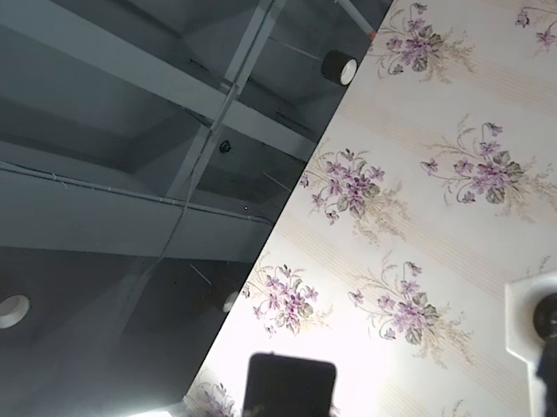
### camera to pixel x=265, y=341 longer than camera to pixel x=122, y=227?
Nope.

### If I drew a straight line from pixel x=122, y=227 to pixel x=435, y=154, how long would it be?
Approximately 78.7 inches.

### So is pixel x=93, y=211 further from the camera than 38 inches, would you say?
Yep.

